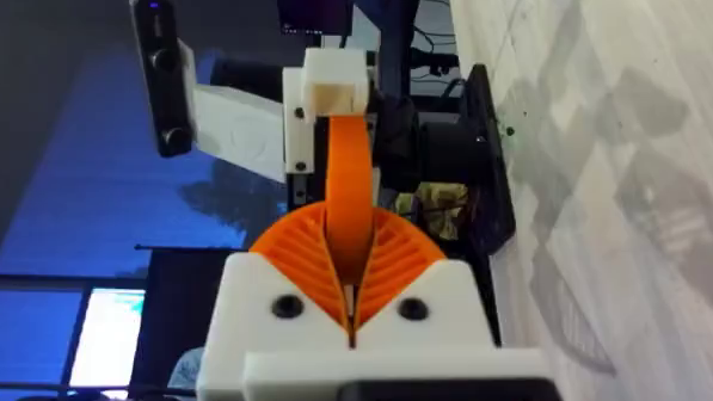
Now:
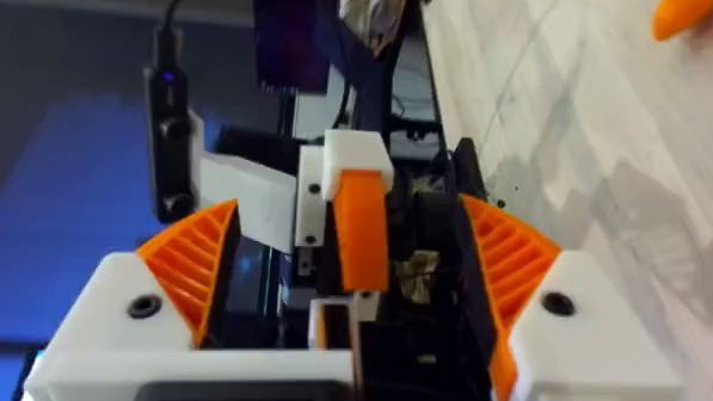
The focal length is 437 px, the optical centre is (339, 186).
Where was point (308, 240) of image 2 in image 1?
[298, 167]
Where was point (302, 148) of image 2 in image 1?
[284, 70]
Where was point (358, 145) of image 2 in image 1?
[334, 60]
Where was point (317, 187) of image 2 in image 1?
[301, 111]
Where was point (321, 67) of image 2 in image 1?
[345, 8]
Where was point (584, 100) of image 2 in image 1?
[593, 8]
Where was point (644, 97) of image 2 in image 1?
out of view
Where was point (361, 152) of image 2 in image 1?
[336, 67]
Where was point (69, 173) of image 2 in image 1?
[105, 125]
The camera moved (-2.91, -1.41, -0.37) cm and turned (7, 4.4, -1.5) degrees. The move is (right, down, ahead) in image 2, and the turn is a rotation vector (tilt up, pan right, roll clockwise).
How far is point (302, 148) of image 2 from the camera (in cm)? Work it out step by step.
Match in image 1: (284, 70)
Lens distortion: small
With the camera's turn undone = (284, 70) rotated by (-7, -4.4, 1.5) degrees = (254, 123)
Disparity in x = 254 - 302 = -48 px
Pixels from centre = 254 - 339 = -85 px
Depth = (focal length * move right - pixels from centre * move ahead) / disparity = (437 * (-2.91) - (-85) * (-0.37)) / (-48) = (-1271.67 - 31.45) / (-48) = -1303.12 / (-48) = 27.1 cm
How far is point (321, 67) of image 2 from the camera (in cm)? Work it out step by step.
Match in image 1: (345, 8)
Lens distortion: small
With the camera's turn undone = (345, 8) rotated by (-7, -4.4, 1.5) degrees = (316, 67)
Disparity in x = 316 - 321 = -5 px, too small to triangulate
Estimated depth ~ 196.2 cm
